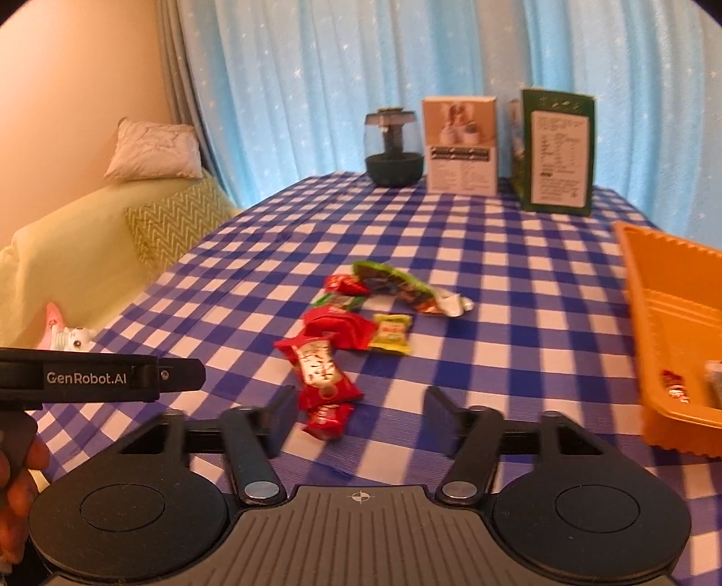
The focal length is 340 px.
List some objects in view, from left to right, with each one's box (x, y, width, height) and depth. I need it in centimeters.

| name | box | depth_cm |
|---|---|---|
| white pillow | [105, 119, 99, 61] | 107.1 |
| green zigzag pillow | [124, 178, 109, 100] | 107.5 |
| red candy packet | [274, 334, 89, 77] | 22.1 |
| small red candy | [303, 403, 51, 38] | 19.8 |
| red candy packet | [303, 306, 75, 45] | 27.0 |
| green snack wrapper | [311, 292, 55, 19] | 31.1 |
| small red candy | [324, 274, 46, 23] | 33.4 |
| green snack wrapper | [353, 261, 119, 56] | 31.2 |
| yellow candy packet | [369, 314, 43, 41] | 26.9 |
| brown and white box | [422, 96, 76, 100] | 51.8 |
| green box | [509, 88, 87, 128] | 39.9 |

